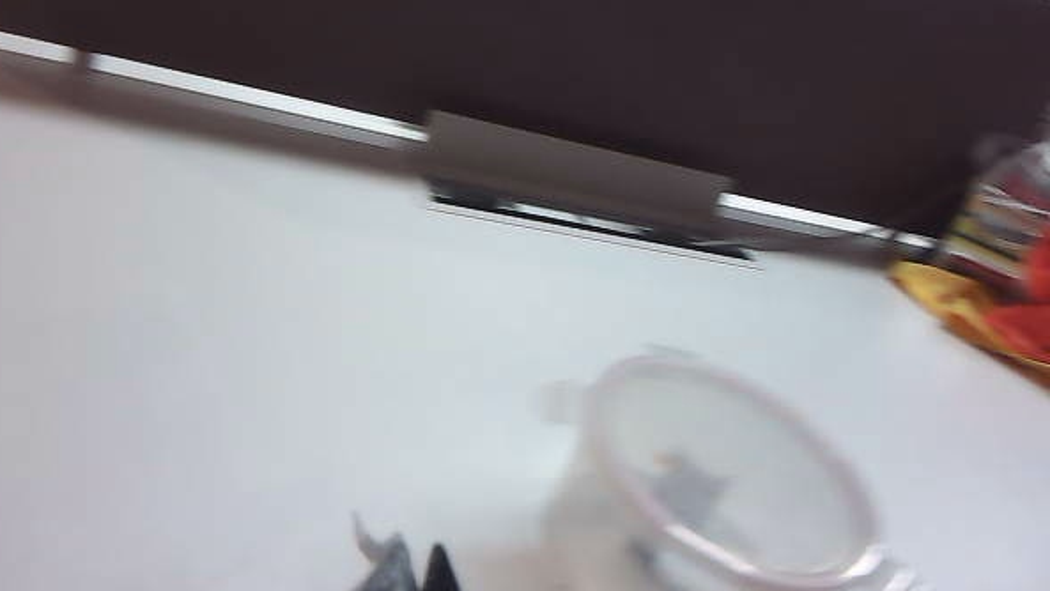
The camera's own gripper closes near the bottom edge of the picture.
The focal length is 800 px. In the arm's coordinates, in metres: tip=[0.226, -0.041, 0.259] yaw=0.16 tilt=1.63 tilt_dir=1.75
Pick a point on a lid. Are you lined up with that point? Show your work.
Lid: pixel (723, 473)
Going straight down, the gripper lands: below the picture
Offset right in the picture ≈ 0.183 m
Offset up in the picture ≈ 0.259 m
Picture right, in the arm's axes = (cos(yaw), sin(yaw)) = (cos(0.16), sin(0.16)) = (0.987, 0.159)
Picture up, in the arm's axes = (-sin(yaw), cos(yaw)) = (-0.159, 0.987)
Move = offset right × picture right + offset up × picture up = 0.183 × (0.987, 0.159) + 0.259 × (-0.159, 0.987) = (0.139, 0.285) m
Target = tip + move = (0.226, -0.041) + (0.139, 0.285) = (0.365, 0.244) m
Distance to move = √(0.139² + 0.285²) = 0.317 m
Lined up (within 0.02 m)? 0.317 ≥ 0.02, so no
